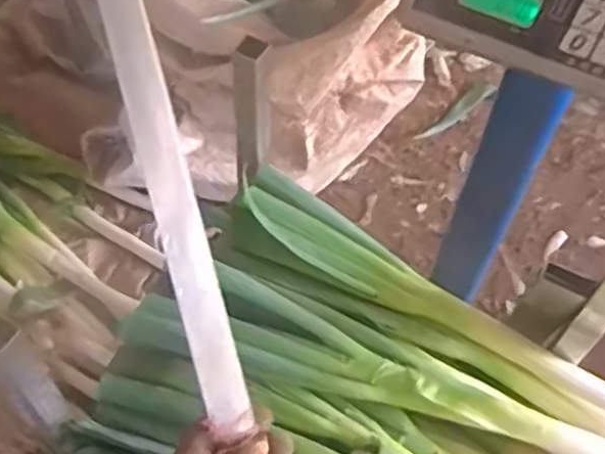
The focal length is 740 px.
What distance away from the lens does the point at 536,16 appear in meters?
0.580

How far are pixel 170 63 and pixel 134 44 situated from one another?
61.9 cm

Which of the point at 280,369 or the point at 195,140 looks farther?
the point at 195,140

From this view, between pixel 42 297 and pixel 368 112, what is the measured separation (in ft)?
1.805

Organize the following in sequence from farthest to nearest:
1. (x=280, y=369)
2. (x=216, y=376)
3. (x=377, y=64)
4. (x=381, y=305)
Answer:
(x=377, y=64) → (x=381, y=305) → (x=280, y=369) → (x=216, y=376)

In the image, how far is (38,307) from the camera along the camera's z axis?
0.974 m

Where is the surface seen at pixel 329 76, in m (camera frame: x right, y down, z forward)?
(0.032, -0.194, 0.972)

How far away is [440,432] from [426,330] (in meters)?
0.092

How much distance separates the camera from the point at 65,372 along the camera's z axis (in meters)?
0.976

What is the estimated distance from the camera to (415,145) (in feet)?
4.273

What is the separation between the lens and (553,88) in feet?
2.175

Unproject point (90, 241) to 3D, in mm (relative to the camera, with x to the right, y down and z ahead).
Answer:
(-341, 24, 1150)

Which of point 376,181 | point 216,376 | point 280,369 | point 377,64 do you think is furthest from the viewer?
point 376,181

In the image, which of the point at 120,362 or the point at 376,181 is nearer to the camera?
the point at 120,362

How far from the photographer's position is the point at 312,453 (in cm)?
58.9

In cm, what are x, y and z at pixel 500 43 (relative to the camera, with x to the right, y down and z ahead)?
(14.9, -14.0, 59.2)

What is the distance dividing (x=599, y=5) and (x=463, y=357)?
30.9cm

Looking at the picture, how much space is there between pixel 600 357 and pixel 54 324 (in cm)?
75.3

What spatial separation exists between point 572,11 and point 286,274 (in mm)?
306

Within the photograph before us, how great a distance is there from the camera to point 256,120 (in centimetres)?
67.6

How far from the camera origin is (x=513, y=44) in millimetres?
588

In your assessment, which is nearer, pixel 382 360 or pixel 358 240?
pixel 382 360

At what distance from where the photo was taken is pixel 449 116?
1.337 m
